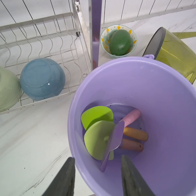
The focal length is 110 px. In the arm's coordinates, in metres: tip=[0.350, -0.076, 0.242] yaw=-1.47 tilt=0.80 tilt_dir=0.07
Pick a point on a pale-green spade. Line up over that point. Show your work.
Pale-green spade: at (97, 139)
Going straight down, the gripper lands at: (91, 146)
Gap right in the image ≈ 0.010 m
Gap up in the image ≈ 0.017 m
Image right, in the arm's axes = (cos(yaw), sin(yaw)) = (cos(-1.47), sin(-1.47)) = (0.101, -0.995)
Image up, in the arm's axes = (-sin(yaw), cos(yaw)) = (0.995, 0.101)
Move = gap right × image right + gap up × image up = 0.010 × (0.101, -0.995) + 0.017 × (0.995, 0.101) = (0.018, -0.008) m
Goal = tip + move = (0.350, -0.076) + (0.018, -0.008) = (0.368, -0.084) m
Distance to move = √(0.018² + (-0.008)²) = 0.01970 m
Lined up already (within 0.02 m)? 0.01970 < 0.02, so yes
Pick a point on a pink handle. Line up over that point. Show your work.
Pink handle: at (131, 116)
Going straight down, the gripper lands at: (91, 146)
Gap right in the image ≈ 0.103 m
Gap up in the image ≈ 0.069 m
Image right, in the arm's axes = (cos(yaw), sin(yaw)) = (cos(-1.47), sin(-1.47)) = (0.101, -0.995)
Image up, in the arm's axes = (-sin(yaw), cos(yaw)) = (0.995, 0.101)
Move = gap right × image right + gap up × image up = 0.103 × (0.101, -0.995) + 0.069 × (0.995, 0.101) = (0.079, -0.096) m
Goal = tip + move = (0.350, -0.076) + (0.079, -0.096) = (0.429, -0.172) m
Distance to move = √(0.079² + (-0.096)²) = 0.124 m
Lined up already (within 0.02 m)? 0.124 ≥ 0.02, so no
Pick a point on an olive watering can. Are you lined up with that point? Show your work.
Olive watering can: at (177, 56)
Going straight down, the gripper lands at: (91, 146)
Gap right in the image ≈ 0.219 m
Gap up in the image ≈ 0.203 m
Image right, in the arm's axes = (cos(yaw), sin(yaw)) = (cos(-1.47), sin(-1.47)) = (0.101, -0.995)
Image up, in the arm's axes = (-sin(yaw), cos(yaw)) = (0.995, 0.101)
Move = gap right × image right + gap up × image up = 0.219 × (0.101, -0.995) + 0.203 × (0.995, 0.101) = (0.224, -0.197) m
Goal = tip + move = (0.350, -0.076) + (0.224, -0.197) = (0.574, -0.273) m
Distance to move = √(0.224² + (-0.197)²) = 0.298 m
Lined up (within 0.02 m)? 0.298 ≥ 0.02, so no
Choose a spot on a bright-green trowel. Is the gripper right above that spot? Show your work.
Bright-green trowel: at (96, 115)
Going straight down, the gripper lands at: (91, 146)
Gap right in the image ≈ 0.009 m
Gap up in the image ≈ 0.059 m
Image right, in the arm's axes = (cos(yaw), sin(yaw)) = (cos(-1.47), sin(-1.47)) = (0.101, -0.995)
Image up, in the arm's axes = (-sin(yaw), cos(yaw)) = (0.995, 0.101)
Move = gap right × image right + gap up × image up = 0.009 × (0.101, -0.995) + 0.059 × (0.995, 0.101) = (0.060, -0.003) m
Goal = tip + move = (0.350, -0.076) + (0.060, -0.003) = (0.410, -0.079) m
Distance to move = √(0.060² + (-0.003)²) = 0.060 m
Lined up (within 0.02 m)? 0.060 ≥ 0.02, so no
